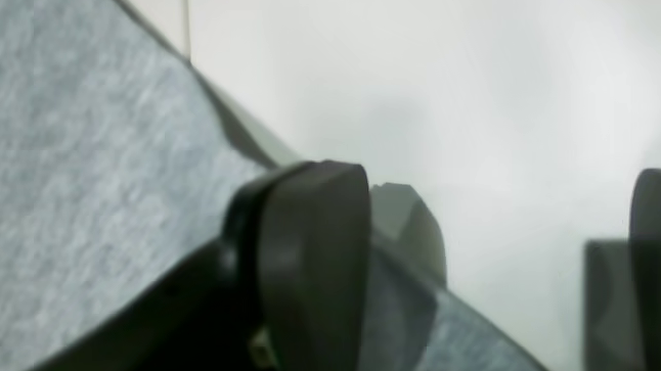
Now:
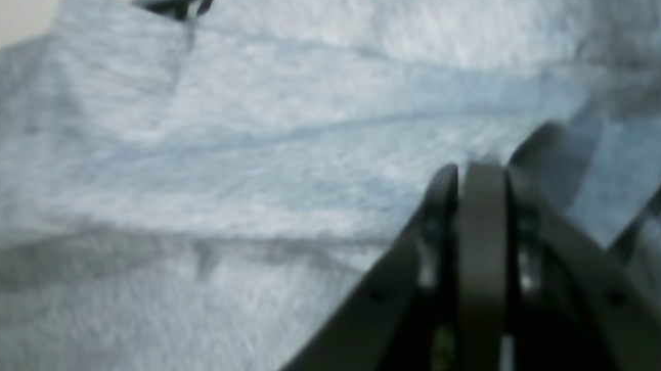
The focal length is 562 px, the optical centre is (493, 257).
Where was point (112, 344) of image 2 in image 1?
out of view
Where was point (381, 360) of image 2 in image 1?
on the gripper
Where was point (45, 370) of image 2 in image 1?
out of view
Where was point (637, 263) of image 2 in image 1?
out of view
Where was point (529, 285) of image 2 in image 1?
moved
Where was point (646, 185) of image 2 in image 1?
out of view
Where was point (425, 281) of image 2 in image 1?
on the gripper
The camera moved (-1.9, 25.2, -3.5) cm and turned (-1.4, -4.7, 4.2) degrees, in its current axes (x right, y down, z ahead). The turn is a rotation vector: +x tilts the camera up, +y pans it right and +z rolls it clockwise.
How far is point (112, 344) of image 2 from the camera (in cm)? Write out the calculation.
In image 1: out of view, so can't triangulate
Depth ~ 20.2 cm
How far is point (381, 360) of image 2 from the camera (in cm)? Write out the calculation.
In image 1: it moves with the camera, so can't triangulate
Depth ~ 7.2 cm
